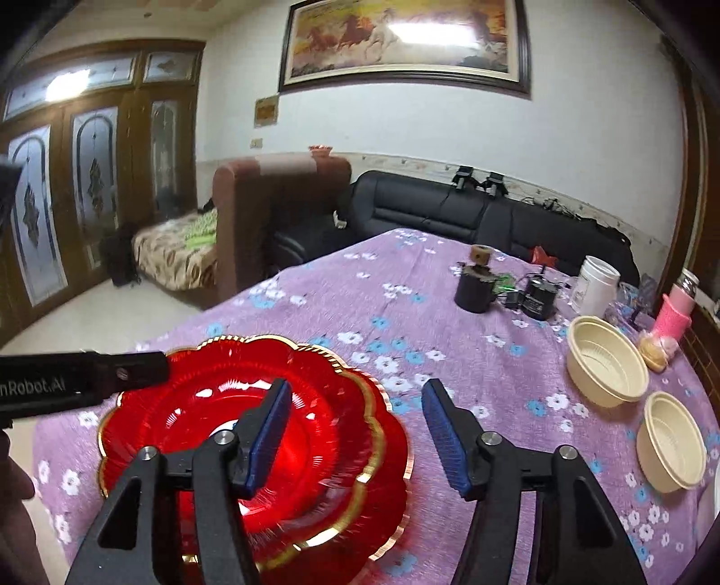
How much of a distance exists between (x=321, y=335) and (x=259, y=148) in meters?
2.469

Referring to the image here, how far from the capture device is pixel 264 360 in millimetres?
189

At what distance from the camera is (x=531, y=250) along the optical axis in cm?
119.4

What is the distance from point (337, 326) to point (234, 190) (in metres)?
1.061

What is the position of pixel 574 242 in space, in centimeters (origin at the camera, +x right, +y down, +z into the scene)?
(115.3, -36.1, 108.8)

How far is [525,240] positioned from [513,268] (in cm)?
88.6

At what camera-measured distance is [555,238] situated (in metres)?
1.133

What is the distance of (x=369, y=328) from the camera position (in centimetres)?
32.8

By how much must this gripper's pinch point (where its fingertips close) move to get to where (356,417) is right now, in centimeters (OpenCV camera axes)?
(-0.1, 2.2, 1.3)

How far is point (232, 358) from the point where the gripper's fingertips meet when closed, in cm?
10.8

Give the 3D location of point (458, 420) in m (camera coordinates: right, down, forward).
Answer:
(0.035, 0.038, 0.085)

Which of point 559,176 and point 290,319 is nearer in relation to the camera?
point 290,319

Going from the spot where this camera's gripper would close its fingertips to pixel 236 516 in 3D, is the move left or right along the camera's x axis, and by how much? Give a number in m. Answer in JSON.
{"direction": "left", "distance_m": 0.029}

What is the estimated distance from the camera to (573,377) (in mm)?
236

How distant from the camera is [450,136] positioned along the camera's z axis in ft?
4.521

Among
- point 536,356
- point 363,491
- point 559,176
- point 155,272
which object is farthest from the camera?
point 155,272

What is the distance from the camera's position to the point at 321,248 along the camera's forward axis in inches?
53.74

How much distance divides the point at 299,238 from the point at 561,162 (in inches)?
62.27

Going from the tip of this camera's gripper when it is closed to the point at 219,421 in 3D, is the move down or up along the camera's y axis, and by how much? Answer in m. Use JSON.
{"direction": "down", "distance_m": 0.038}

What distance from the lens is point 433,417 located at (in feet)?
0.329

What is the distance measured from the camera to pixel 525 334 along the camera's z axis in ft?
1.106

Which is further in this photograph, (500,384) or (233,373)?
(500,384)

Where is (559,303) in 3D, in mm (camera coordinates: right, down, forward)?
(388, -14, 424)

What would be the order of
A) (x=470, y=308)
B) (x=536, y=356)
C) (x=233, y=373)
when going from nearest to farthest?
(x=233, y=373) < (x=536, y=356) < (x=470, y=308)

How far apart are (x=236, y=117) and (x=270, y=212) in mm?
1751

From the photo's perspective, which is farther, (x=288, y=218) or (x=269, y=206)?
(x=288, y=218)

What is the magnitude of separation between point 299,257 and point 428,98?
1296 mm
